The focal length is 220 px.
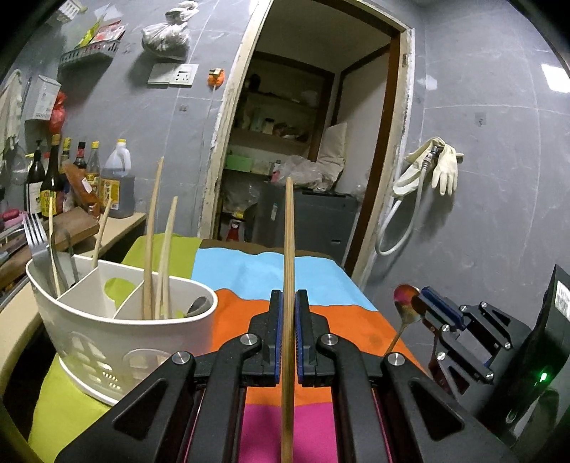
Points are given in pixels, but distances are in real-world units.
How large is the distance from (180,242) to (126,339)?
1.347ft

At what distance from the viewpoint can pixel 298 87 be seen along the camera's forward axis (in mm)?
1734

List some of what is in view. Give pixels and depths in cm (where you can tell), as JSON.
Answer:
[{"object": "wooden chopstick", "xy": [288, 256]}, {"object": "striped cloth", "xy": [249, 274], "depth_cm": 40.8}, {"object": "open doorway", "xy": [303, 160], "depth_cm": 132.0}, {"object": "fork", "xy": [36, 235]}, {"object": "white utensil caddy", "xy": [107, 342]}]

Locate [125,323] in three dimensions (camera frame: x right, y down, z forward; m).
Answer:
(-0.091, 0.047, 0.092)

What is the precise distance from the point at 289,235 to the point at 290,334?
63 mm

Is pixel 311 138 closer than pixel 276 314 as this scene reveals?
No

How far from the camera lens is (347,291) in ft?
1.416

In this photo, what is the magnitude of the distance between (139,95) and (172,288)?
0.755 m

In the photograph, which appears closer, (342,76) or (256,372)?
(256,372)

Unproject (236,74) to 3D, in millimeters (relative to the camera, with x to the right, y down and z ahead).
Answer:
(-170, -571, 579)

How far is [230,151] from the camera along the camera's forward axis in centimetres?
184.7

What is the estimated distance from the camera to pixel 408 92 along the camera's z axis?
72.0 centimetres

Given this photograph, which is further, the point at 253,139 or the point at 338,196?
the point at 253,139

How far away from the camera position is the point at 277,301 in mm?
110

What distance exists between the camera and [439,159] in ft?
2.088

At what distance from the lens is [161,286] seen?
0.505 ft

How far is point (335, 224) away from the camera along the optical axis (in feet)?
4.256

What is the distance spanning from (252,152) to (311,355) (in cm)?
205.0
